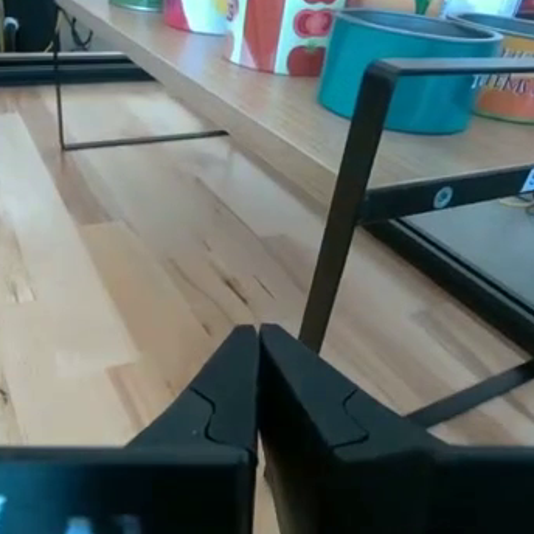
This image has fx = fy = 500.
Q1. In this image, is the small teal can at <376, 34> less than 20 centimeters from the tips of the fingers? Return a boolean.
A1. True

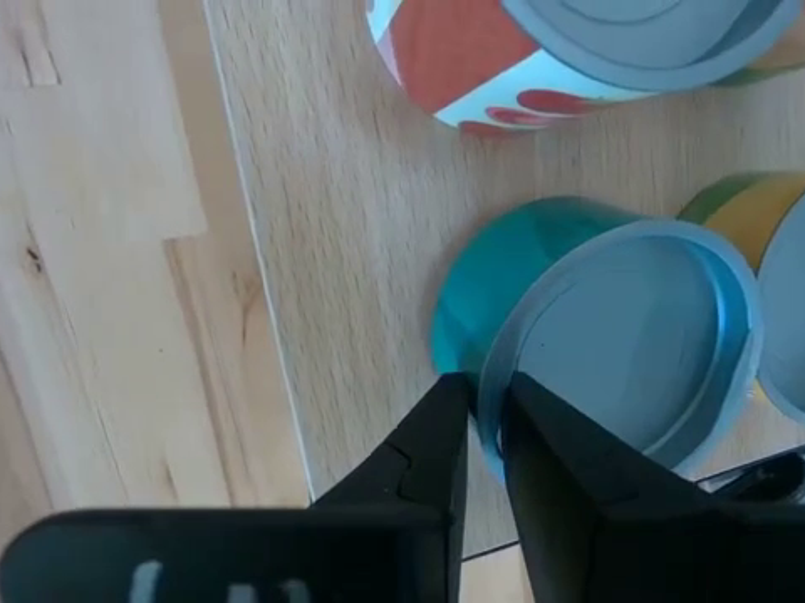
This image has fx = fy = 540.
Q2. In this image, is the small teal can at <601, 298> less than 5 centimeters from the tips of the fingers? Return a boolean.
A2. True

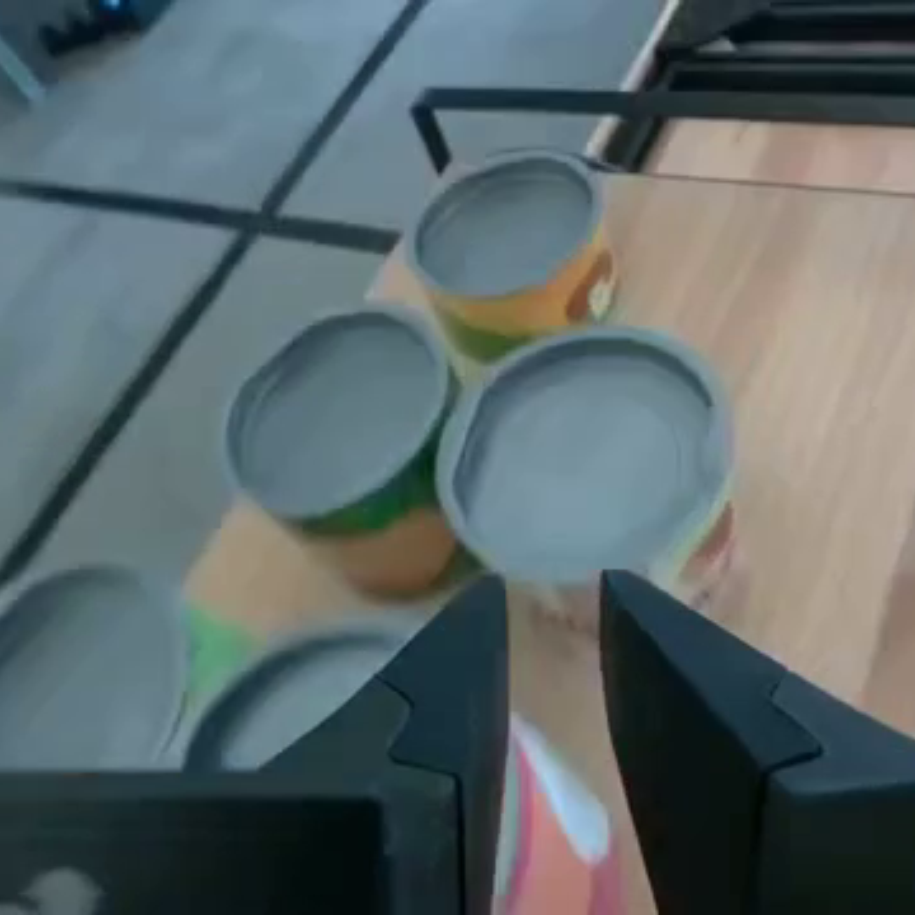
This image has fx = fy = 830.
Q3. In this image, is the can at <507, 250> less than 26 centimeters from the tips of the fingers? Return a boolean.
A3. True

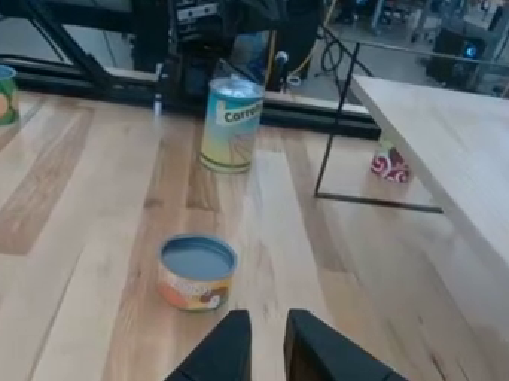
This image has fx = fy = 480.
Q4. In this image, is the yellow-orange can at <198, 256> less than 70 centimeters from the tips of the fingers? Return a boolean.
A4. True

